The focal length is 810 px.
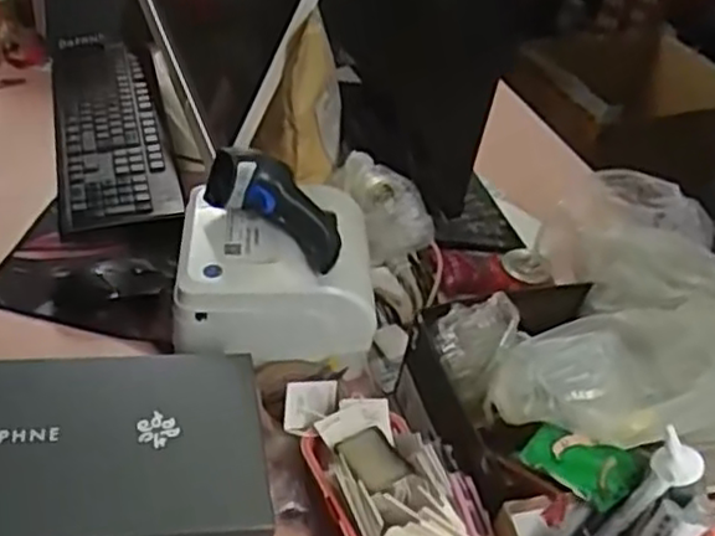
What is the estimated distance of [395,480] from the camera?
670 millimetres

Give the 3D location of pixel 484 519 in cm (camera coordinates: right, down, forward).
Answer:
(10.0, 19.8, 64.7)

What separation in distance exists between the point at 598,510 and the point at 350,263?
307mm

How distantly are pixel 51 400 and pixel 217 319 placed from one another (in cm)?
17.8

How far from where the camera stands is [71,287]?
841mm

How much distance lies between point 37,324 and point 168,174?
26.8 centimetres

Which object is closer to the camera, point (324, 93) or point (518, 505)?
point (518, 505)

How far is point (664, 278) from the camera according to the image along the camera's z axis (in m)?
0.791

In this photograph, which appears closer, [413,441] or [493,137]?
[413,441]

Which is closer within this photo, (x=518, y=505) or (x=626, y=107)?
(x=518, y=505)

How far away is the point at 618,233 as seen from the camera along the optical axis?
32.87 inches

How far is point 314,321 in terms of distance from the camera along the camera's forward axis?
2.518ft

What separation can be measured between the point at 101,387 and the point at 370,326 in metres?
0.258

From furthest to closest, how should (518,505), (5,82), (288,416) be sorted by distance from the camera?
(5,82) > (288,416) > (518,505)

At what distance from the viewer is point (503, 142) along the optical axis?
1212 millimetres

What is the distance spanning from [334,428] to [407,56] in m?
0.580

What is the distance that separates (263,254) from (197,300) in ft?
0.259

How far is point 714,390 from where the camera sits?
639 millimetres

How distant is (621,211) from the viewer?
90.4 cm

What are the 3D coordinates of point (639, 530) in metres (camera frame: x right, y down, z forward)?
(0.212, 0.197, 0.627)

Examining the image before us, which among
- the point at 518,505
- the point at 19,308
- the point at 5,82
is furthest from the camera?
the point at 5,82

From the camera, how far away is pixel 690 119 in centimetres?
180.1

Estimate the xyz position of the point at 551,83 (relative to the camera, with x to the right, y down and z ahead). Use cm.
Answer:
(43.5, -41.5, 186.0)
